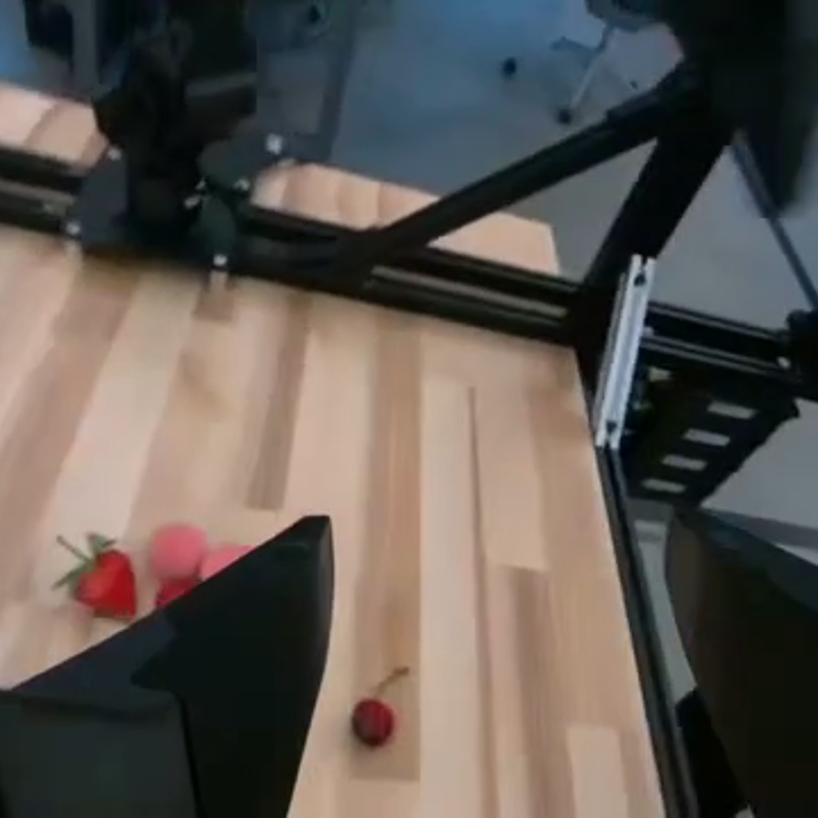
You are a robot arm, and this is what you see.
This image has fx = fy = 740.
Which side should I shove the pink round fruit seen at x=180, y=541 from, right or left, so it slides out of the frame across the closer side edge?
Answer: right
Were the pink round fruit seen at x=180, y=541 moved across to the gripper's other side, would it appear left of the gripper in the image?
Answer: no
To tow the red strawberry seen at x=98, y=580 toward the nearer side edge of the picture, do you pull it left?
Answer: yes
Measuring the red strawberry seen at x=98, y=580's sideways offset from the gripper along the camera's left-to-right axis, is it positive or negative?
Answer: negative
